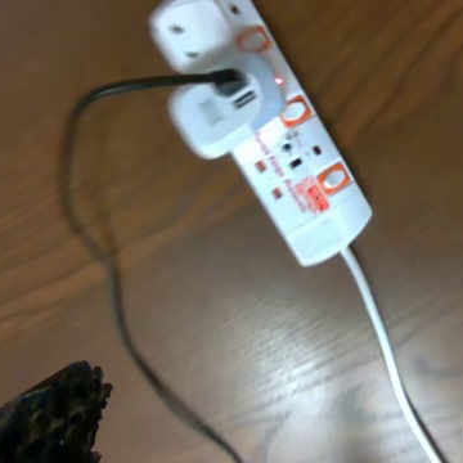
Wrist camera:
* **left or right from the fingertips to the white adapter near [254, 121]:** left
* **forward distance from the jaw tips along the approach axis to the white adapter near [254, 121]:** 18.9cm
